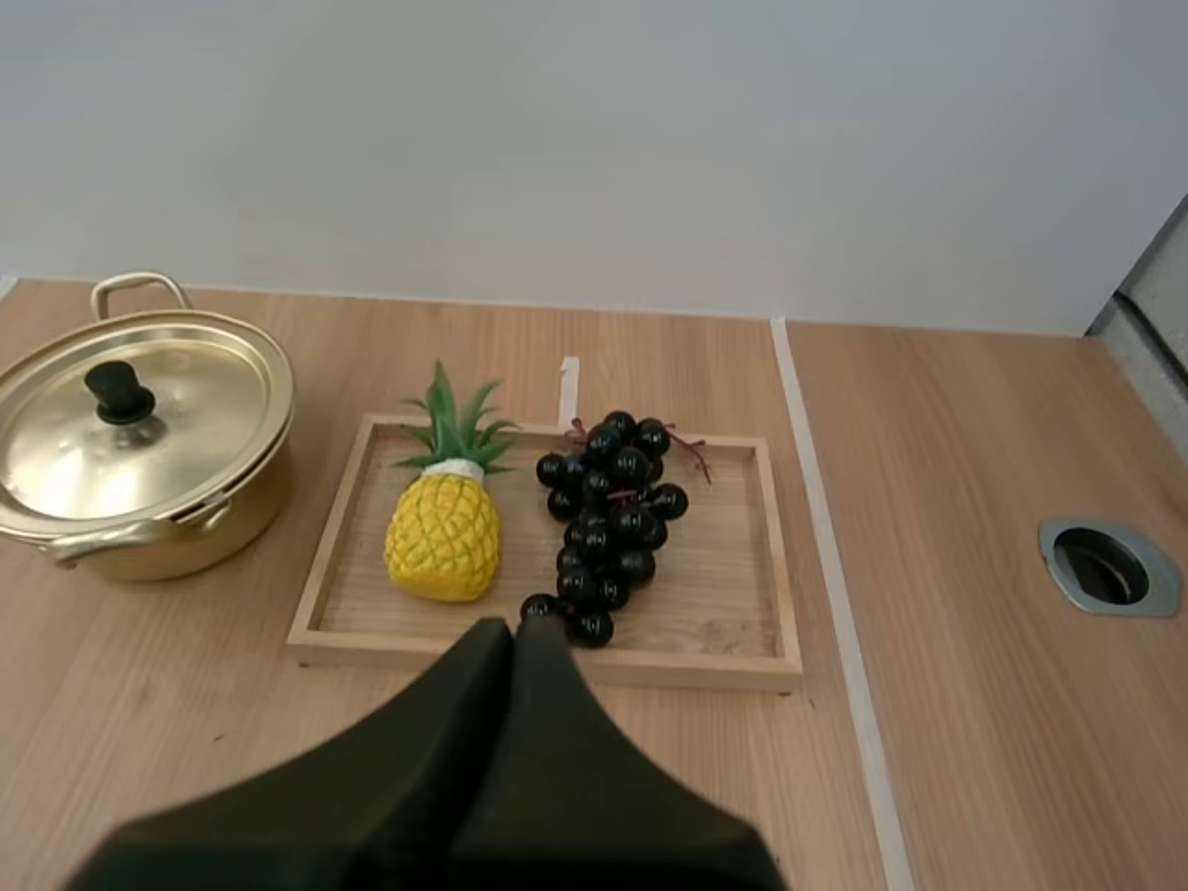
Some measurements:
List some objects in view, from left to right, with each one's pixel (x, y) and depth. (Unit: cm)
1. gold metal pot: [142, 446], 37.1 cm
2. yellow toy pineapple: [442, 537], 35.8 cm
3. black grape bunch: [617, 511], 37.3 cm
4. wooden tray: [717, 609], 40.2 cm

